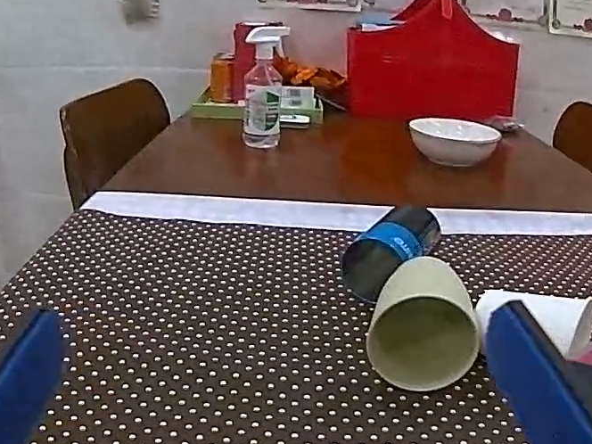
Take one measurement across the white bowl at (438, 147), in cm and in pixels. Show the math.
True span: about 15.0 cm
Edges: (412, 138), (496, 147)
Span in pixels = sqrt((496 - 412)^2 + (147 - 138)^2) = 84 px
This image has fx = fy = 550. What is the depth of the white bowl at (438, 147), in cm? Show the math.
Distance = focal length * true span / span in pixels = 550 * 15.0 / 84 = 98.2 cm
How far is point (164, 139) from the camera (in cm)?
102.0
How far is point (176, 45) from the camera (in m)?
1.467
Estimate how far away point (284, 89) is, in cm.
134.6
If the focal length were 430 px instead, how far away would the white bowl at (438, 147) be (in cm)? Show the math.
Distance = focal length * true span / span in pixels = 430 * 15.0 / 84 = 76.8 cm
